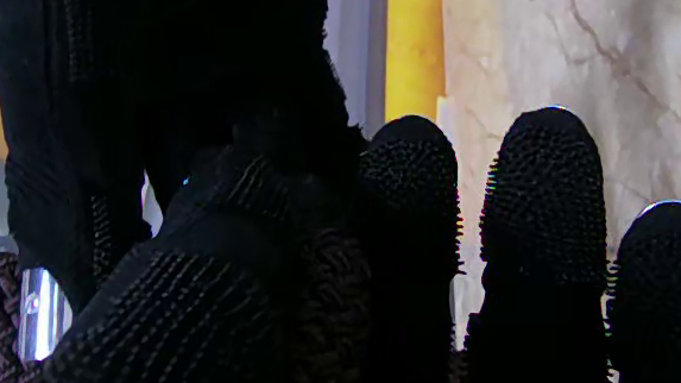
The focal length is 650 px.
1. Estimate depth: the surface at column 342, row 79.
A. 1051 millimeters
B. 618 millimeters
B.
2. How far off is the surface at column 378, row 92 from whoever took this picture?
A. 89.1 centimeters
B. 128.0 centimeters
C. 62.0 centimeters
C.
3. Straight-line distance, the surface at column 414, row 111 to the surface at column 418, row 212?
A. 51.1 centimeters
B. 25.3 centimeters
A.
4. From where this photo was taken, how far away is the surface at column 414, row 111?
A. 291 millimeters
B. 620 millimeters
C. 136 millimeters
B.
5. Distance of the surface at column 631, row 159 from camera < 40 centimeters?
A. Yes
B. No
A.
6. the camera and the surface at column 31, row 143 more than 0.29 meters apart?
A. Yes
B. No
B.
